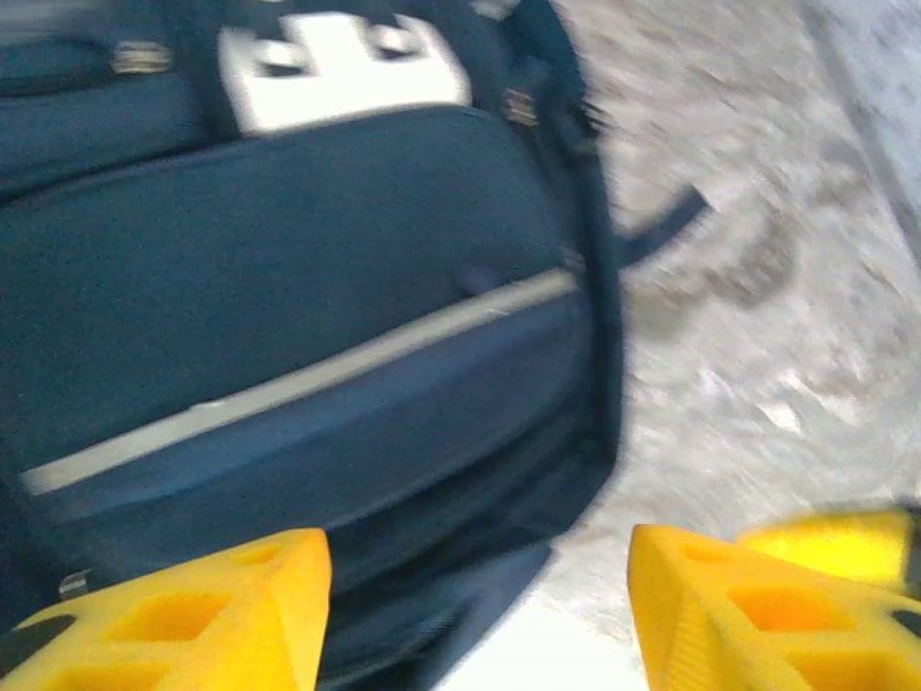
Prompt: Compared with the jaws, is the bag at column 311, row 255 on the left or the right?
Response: left

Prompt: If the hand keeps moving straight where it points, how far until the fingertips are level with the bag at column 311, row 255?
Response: about 17.5 cm

